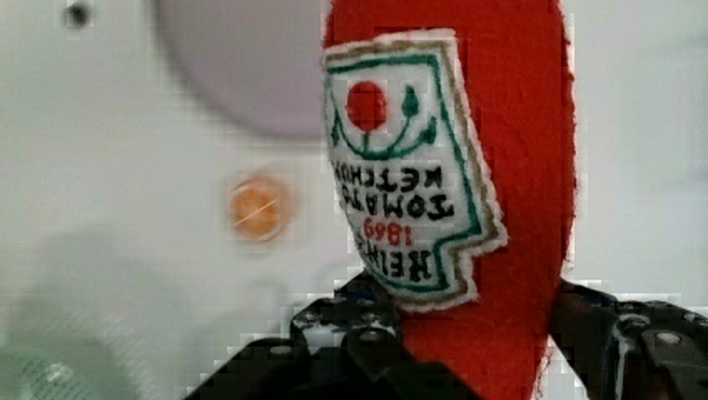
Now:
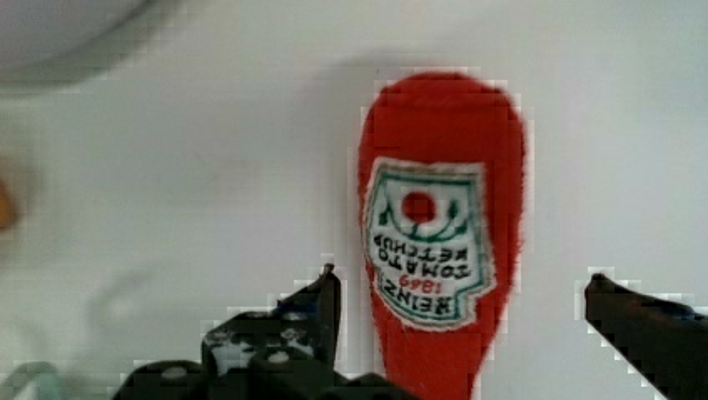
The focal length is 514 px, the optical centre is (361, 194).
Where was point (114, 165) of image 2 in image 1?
[103, 134]
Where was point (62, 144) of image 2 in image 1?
[78, 122]
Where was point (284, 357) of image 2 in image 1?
on the gripper
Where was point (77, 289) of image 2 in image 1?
[84, 193]
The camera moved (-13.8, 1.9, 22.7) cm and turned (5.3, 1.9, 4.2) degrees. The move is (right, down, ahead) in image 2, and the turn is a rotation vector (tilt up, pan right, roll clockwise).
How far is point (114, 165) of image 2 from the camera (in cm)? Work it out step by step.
Match in image 1: (103, 134)
Lens distortion: small
With the camera's turn undone = (103, 134) rotated by (-5.3, -1.9, -4.2) degrees = (81, 201)
Disparity in y = 201 - 165 = 36 px
Pixels from centre = 201 - 194 = 7 px
Depth = (focal length · move down - pixels from centre · move ahead) / disparity = (514 · 1.9 - 7 · 22.7) / 36 = (976.6 - 158.9) / 36 = 817.7 / 36 = 22.7 cm
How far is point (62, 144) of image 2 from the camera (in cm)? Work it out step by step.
Match in image 1: (78, 122)
Lens distortion: small
With the camera's turn undone = (78, 122) rotated by (-5.3, -1.9, -4.2) degrees = (55, 191)
Disparity in y = 191 - 144 = 47 px
Pixels from centre = 191 - 194 = -3 px
Depth = (focal length · move down - pixels from centre · move ahead) / disparity = (514 · 1.9 - (-3) · 22.7) / 47 = (976.6 - (-68.1)) / 47 = 1044.7 / 47 = 22.2 cm
